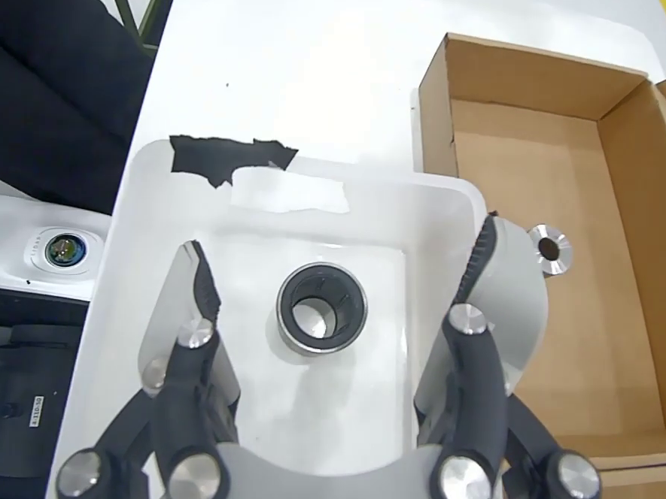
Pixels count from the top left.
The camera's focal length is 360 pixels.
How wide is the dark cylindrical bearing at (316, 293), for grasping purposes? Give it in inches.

2.0 in.

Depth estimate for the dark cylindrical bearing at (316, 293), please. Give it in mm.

226 mm.

